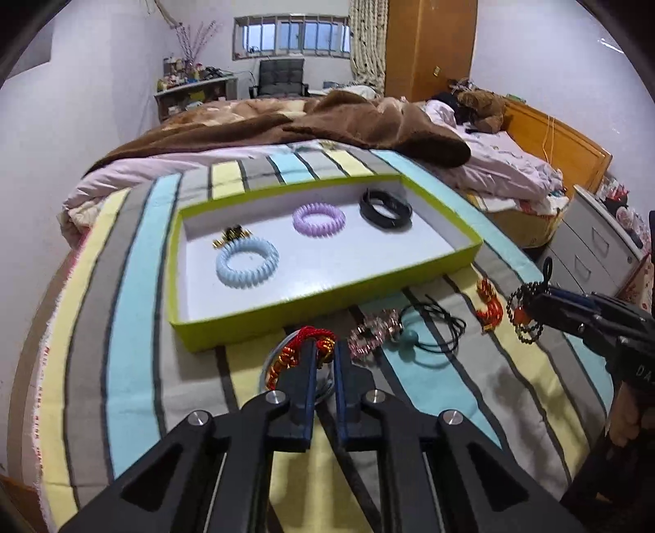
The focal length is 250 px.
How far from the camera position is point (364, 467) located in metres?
0.114

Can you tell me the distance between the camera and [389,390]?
5.85 inches

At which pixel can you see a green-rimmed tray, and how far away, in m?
[328, 297], 0.167 m

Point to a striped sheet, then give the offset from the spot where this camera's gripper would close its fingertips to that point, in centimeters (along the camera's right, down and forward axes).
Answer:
(135, 286), offset (-17.7, -3.1, 5.9)

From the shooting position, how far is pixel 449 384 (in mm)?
151

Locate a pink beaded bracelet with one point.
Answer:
(375,330)

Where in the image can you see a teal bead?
(409, 337)

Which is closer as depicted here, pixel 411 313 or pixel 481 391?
pixel 481 391

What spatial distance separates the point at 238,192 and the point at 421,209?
0.240 m

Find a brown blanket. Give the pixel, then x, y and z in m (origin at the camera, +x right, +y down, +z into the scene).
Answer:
[348,122], at (0.075, -0.476, 0.641)

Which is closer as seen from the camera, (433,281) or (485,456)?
(485,456)

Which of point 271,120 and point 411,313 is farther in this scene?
point 271,120

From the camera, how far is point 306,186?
269 millimetres

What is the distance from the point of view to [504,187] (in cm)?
64.3

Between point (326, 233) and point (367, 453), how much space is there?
196 millimetres

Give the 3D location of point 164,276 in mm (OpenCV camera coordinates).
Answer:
(-148, -5, 201)

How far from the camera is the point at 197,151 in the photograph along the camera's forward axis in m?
0.549

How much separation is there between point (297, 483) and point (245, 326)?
4.03 inches

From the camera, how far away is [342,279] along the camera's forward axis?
0.687 ft

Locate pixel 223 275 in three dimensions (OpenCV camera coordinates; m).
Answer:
(-0.082, -0.006, 0.197)

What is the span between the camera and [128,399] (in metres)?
0.121

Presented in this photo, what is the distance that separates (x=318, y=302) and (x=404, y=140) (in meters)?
0.558
